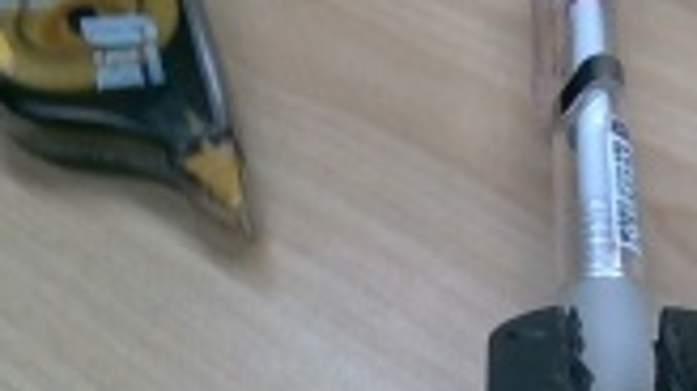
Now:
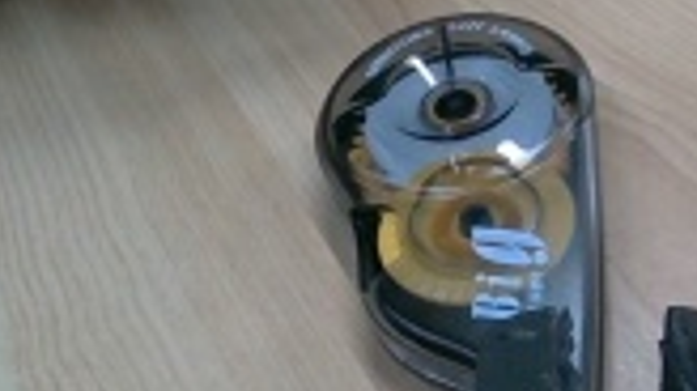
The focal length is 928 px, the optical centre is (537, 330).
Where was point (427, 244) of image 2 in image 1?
[38, 43]
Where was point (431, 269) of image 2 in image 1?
[48, 61]
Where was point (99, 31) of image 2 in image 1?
out of view
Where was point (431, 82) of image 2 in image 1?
out of view
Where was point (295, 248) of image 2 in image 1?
out of view
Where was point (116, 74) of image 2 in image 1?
out of view
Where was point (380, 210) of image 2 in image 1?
out of view
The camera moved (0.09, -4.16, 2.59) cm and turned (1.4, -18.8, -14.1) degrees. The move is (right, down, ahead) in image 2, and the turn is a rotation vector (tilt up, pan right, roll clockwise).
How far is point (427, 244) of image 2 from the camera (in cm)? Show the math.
In image 1: (38, 43)
Lens distortion: small
Without the rotation = (38, 43) rotated by (-1.4, 18.8, 14.1) degrees = (452, 28)
Parallax in y = 28 - 244 = -216 px
Pixels from centre = 28 - 330 = -302 px
Depth = (focal length · move down - pixels from centre · move ahead) / parallax = (928 · (-4.16) - (-302) · 2.59) / (-216) = (-3860.48 - (-782.18)) / (-216) = -3078.3 / (-216) = 14.3 cm
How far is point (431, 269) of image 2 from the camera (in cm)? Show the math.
In image 1: (48, 61)
Lens distortion: small
Without the rotation = (48, 61) rotated by (-1.4, 18.8, 14.1) degrees = (456, 45)
Parallax in y = 45 - 269 = -224 px
Pixels from centre = 45 - 330 = -285 px
Depth = (focal length · move down - pixels from centre · move ahead) / parallax = (928 · (-4.16) - (-285) · 2.59) / (-224) = (-3860.48 - (-738.15)) / (-224) = -3122.33 / (-224) = 13.9 cm
